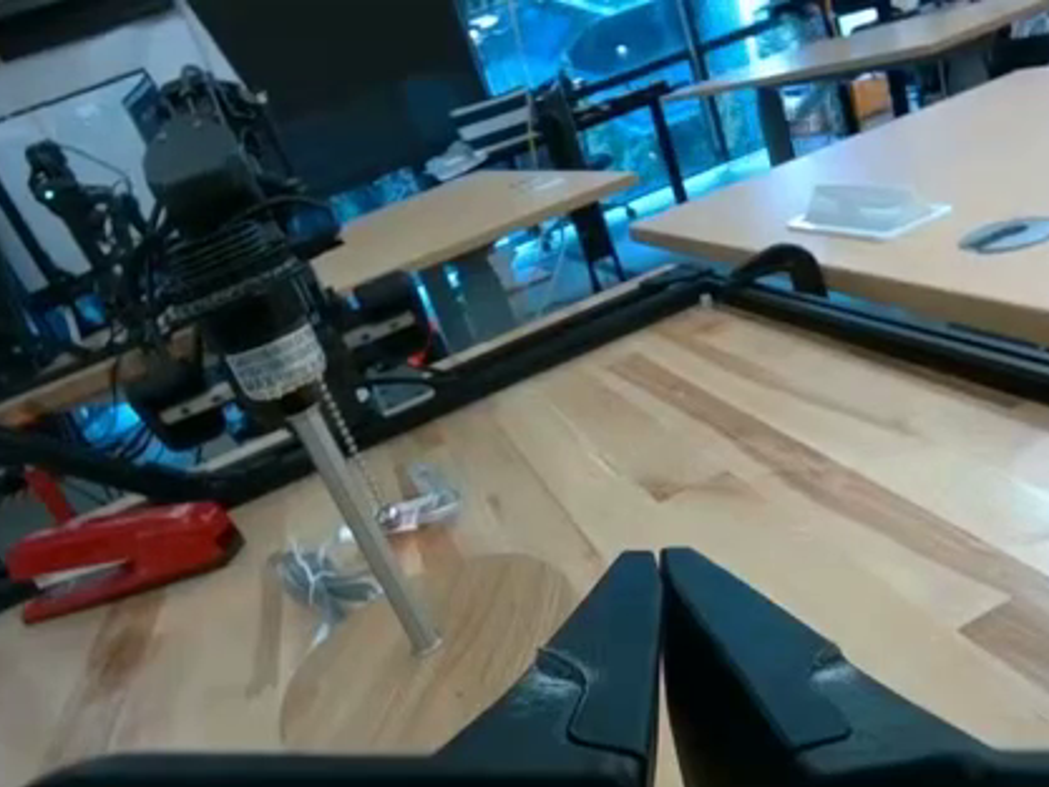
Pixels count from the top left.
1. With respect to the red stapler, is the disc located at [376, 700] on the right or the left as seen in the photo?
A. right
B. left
A.
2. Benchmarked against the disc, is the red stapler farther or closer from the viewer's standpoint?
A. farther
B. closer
A.
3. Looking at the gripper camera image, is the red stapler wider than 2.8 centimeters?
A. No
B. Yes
B.
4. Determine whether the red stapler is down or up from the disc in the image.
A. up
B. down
A.
